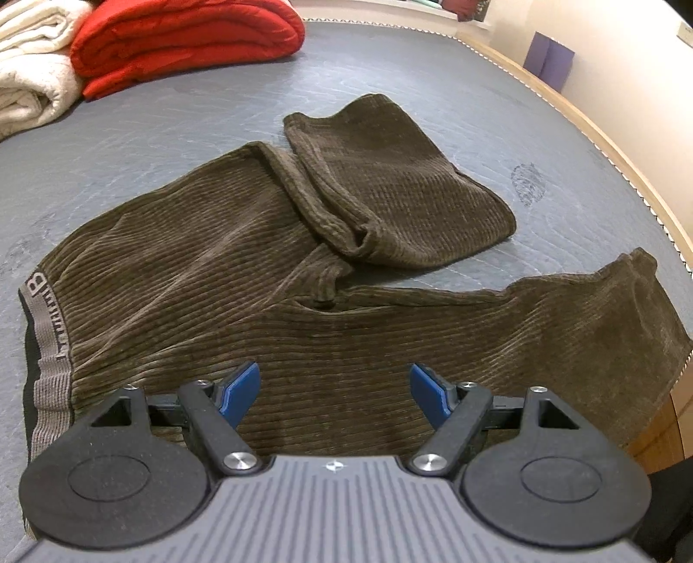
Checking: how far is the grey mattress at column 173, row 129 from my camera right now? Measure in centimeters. 45.4 cm
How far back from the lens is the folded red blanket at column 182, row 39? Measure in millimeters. 510 mm
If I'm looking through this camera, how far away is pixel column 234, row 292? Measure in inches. 11.5 in
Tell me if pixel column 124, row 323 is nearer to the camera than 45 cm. yep
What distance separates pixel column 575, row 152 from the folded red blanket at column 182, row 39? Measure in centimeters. 100.4 cm
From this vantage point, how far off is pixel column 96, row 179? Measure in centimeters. 37.6 cm
